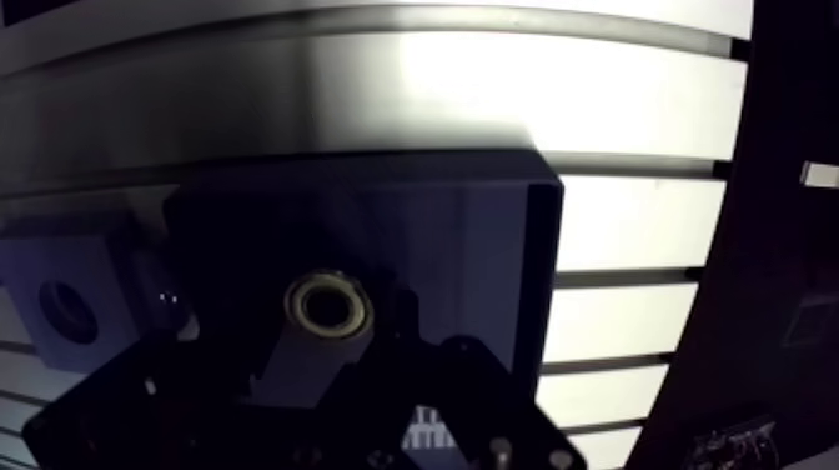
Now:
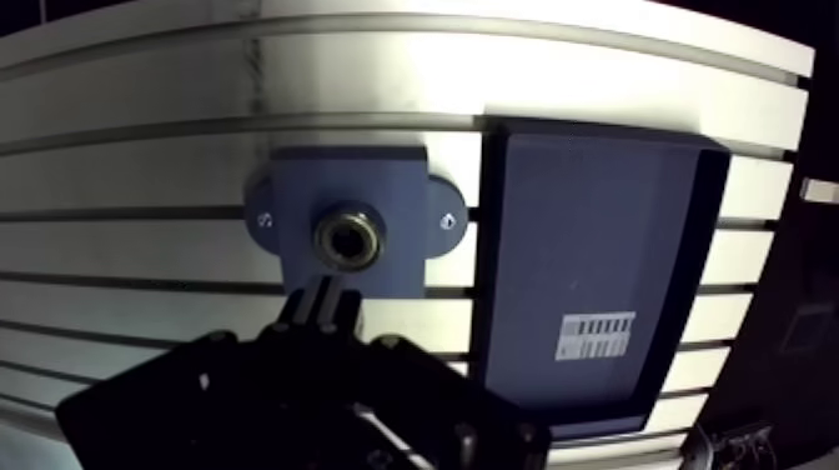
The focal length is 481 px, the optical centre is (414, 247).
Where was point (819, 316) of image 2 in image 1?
[823, 308]
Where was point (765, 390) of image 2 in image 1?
[767, 385]
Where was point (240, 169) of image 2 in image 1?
out of view
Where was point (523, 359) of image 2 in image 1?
hidden
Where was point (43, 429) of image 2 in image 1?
out of view
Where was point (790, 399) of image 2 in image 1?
[794, 393]
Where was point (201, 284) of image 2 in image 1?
[13, 345]
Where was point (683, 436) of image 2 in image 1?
out of view
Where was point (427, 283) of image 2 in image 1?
hidden
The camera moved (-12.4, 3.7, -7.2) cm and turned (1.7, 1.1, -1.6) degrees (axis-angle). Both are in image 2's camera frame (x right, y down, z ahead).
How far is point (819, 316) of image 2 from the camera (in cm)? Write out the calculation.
In image 1: (823, 308)
Lens distortion: too large to triangulate
Depth by eye ~ 152.9 cm
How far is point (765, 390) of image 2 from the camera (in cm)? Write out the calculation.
In image 1: (767, 385)
Lens distortion: too large to triangulate
Depth by eye ~ 170.2 cm
